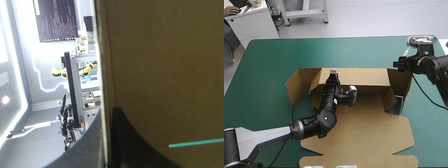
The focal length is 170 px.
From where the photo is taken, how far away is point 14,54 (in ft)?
14.389

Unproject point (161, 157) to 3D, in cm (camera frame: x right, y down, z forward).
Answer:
(1.9, 3.1, 6.5)

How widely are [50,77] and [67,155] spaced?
5.240 meters

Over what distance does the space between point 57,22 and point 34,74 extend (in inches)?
62.64

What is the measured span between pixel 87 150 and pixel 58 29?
5.008 metres

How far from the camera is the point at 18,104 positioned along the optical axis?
447.7 cm

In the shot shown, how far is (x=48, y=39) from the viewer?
4.726 m

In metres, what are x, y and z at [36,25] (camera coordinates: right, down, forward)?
(-1.938, -1.303, 4.575)

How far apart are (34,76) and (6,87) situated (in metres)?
0.916

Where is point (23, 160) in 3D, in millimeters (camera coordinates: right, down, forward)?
(-1733, 1707, 3486)

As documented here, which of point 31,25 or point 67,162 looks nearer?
point 67,162

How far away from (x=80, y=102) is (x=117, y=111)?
2.121 m

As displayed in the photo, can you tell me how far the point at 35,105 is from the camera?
5108 mm

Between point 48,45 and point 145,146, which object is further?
point 48,45

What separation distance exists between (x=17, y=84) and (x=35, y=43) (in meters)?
1.160

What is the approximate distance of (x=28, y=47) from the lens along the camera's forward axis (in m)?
4.685

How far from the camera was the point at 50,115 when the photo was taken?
16.054 feet

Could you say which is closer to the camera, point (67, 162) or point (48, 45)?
point (67, 162)

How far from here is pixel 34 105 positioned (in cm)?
510.3

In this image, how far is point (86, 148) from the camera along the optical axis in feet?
0.233

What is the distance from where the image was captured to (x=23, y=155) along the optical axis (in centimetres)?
358.9
